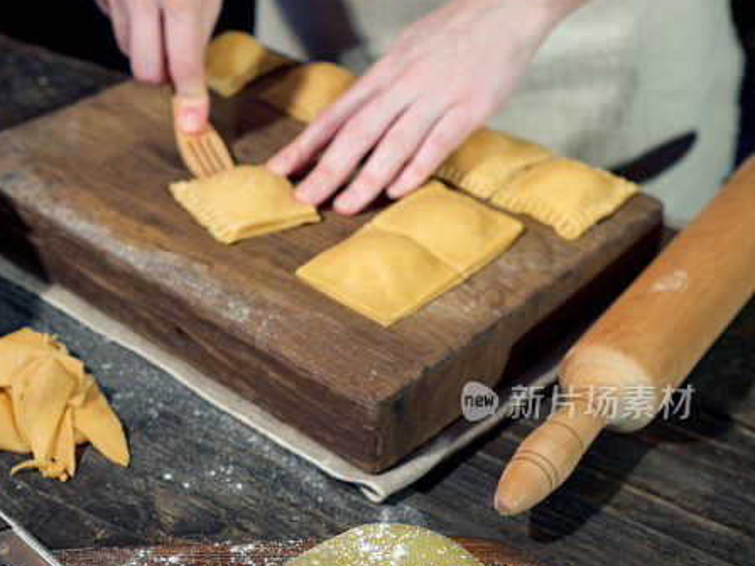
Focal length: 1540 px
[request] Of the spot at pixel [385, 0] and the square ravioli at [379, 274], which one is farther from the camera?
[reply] spot at pixel [385, 0]
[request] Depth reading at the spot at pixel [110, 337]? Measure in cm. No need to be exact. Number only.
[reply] 88
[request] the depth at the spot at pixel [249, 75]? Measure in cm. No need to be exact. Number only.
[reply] 101
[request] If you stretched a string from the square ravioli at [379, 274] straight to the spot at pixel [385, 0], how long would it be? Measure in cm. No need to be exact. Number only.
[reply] 38
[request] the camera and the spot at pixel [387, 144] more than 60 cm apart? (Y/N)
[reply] Y
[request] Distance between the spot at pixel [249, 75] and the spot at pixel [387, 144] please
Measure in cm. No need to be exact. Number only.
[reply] 17
